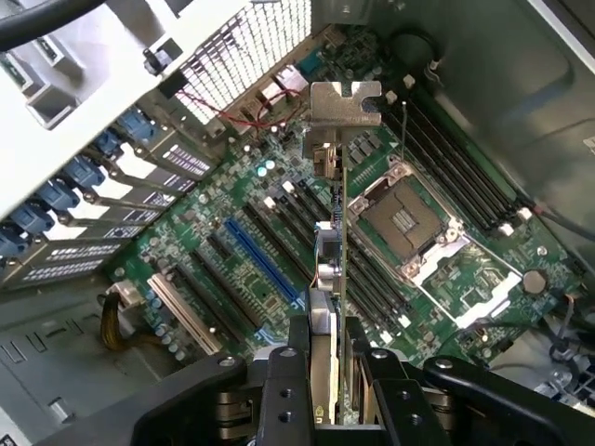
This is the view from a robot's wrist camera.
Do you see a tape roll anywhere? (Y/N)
N
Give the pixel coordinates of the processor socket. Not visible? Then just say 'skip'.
[406, 218]
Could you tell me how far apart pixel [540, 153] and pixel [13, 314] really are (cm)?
I get 36.6cm.
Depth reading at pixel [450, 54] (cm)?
I'd estimate 26.6cm.
